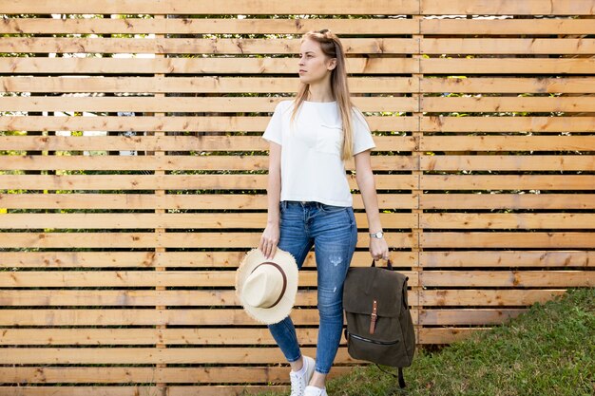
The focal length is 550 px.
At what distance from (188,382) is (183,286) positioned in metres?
0.75

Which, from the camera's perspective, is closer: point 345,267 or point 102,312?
point 345,267

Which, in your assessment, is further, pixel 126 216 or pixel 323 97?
pixel 126 216

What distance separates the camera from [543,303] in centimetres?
436

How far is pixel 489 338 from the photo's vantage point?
4.11 metres

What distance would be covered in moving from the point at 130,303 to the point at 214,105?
1.66 meters

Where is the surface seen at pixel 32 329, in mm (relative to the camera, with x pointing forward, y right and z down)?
(4297, -2060, 1021)

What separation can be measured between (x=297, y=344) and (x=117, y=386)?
1.84 m

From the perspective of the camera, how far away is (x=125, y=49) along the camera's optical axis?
4230 millimetres

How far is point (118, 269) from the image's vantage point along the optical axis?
434 centimetres

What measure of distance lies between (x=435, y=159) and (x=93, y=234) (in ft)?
8.89

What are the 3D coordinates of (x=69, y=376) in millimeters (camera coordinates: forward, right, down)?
(4316, -1779, 1397)

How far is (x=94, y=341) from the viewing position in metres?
4.30

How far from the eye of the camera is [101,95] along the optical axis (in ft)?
14.3

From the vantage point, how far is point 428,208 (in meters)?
4.30

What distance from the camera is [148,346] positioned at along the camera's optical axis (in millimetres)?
4422

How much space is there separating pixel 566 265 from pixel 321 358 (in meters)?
2.32

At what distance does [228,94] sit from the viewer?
4.36 m

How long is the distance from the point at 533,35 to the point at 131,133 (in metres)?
3.33

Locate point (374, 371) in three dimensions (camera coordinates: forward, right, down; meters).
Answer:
(4.11, 0.57, 1.30)

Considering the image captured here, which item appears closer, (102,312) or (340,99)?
(340,99)
